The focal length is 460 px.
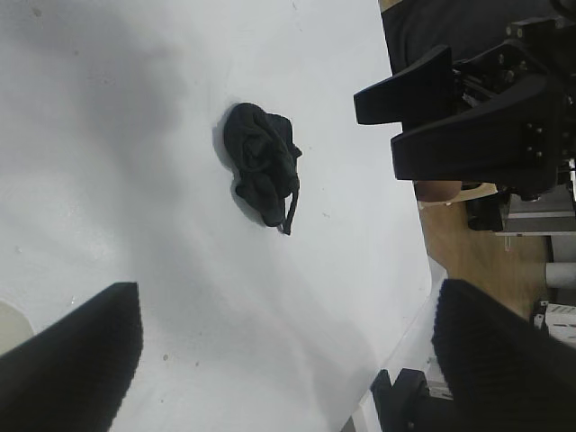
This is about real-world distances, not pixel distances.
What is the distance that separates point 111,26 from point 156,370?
25.1 cm

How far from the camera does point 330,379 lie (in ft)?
1.743

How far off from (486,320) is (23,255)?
10.50 inches

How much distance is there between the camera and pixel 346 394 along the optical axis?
557 millimetres

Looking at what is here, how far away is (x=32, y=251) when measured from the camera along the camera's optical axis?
0.279 m

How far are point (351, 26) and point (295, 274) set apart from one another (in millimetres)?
344

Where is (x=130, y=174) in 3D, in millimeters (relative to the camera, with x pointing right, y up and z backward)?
(-117, 20, -335)

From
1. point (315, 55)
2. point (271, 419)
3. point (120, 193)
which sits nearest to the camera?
point (120, 193)

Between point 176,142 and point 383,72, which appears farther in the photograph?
point 383,72

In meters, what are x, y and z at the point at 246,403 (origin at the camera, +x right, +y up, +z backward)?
(-0.042, -0.181, -0.417)

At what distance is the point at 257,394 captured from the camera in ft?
1.410

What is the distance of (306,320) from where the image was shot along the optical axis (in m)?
0.498

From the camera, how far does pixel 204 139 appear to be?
0.395 metres

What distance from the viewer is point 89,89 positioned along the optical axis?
1.031 ft

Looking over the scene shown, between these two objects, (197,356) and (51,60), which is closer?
(51,60)

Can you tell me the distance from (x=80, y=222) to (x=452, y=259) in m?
2.985

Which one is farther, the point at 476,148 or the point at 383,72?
the point at 383,72

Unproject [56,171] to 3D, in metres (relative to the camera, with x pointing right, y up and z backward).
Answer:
(-0.149, 0.019, -0.293)

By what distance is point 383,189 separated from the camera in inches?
26.12

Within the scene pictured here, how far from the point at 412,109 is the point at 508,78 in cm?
5.6

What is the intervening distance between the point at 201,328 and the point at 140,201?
0.383 ft

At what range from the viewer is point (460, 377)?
109 millimetres

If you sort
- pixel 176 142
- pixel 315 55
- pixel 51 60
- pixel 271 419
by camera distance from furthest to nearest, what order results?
pixel 315 55, pixel 271 419, pixel 176 142, pixel 51 60
